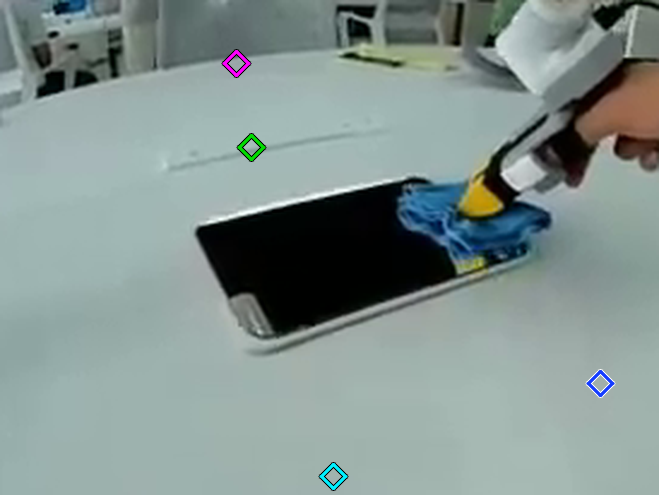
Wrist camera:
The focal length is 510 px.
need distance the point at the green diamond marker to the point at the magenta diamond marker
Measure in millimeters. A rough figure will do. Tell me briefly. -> About 577 mm.
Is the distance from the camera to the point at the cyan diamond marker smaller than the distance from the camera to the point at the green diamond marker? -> yes
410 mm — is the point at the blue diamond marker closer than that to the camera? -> yes
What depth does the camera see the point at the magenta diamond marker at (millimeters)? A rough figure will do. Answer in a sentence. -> The camera is 1089 mm from the point at the magenta diamond marker.
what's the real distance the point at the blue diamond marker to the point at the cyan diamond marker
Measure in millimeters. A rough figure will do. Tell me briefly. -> 172 mm or so.
